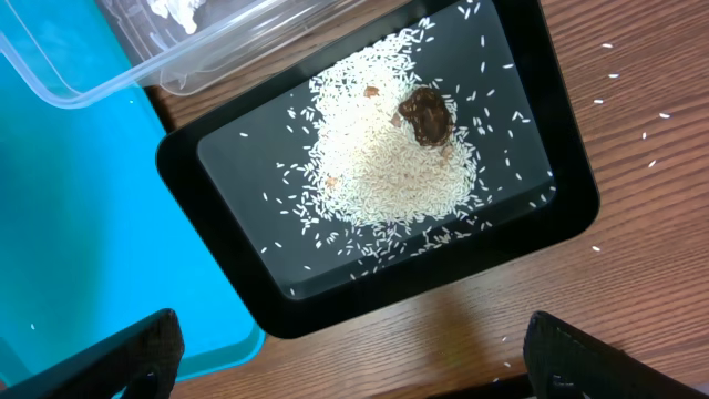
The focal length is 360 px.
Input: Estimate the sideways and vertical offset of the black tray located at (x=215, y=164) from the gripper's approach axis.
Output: 4.4in left, then 1.0in down
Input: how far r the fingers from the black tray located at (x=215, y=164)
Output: about 9.2in
